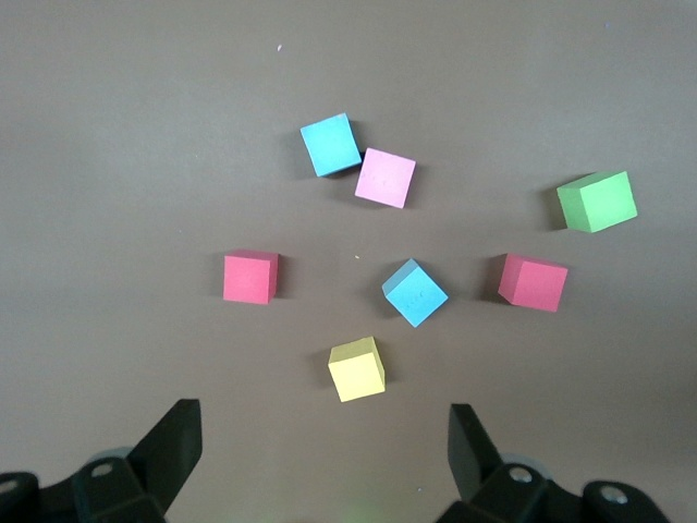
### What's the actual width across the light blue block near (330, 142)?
0.057 m

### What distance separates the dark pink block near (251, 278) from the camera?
0.545 m

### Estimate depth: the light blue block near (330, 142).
0.513 m

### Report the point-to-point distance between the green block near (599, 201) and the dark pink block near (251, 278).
0.451 m

